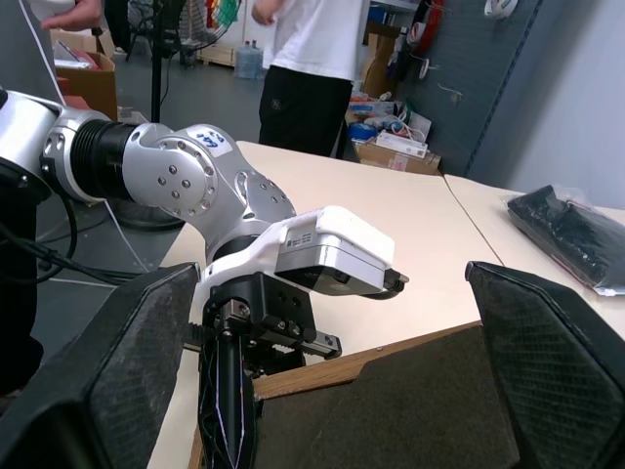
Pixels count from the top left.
> Where in the image can you see a person?
(312, 59)
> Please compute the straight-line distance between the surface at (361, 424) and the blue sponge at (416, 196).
no blue sponge in view
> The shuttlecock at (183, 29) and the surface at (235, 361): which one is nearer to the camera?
no shuttlecock visible
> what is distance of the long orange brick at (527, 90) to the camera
no long orange brick in view
